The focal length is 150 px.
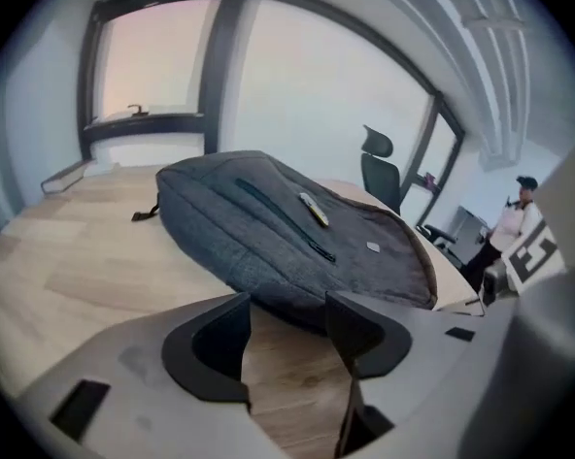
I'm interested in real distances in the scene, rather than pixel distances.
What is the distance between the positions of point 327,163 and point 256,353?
3.415 ft

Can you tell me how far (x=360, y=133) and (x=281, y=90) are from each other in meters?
0.59

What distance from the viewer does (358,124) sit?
791 millimetres

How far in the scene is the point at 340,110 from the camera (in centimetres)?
71.5

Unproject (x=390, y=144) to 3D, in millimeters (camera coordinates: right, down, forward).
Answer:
(716, -583, 795)

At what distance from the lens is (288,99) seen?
63.4cm

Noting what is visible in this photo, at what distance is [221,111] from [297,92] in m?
0.42

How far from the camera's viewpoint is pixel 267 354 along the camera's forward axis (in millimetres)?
110

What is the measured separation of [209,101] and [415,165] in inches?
65.01

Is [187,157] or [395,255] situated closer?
[395,255]

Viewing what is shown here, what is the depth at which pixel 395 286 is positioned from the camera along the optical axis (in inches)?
5.65

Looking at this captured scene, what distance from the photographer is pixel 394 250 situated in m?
0.18

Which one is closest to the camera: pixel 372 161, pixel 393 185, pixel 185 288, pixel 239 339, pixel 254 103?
pixel 239 339

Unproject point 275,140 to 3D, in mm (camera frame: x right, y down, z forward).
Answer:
(-71, -518, 765)

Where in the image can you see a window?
(159, 66)

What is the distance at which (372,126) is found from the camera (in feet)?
2.66

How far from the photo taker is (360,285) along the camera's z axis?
13.9 cm

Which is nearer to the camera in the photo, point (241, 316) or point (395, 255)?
point (241, 316)
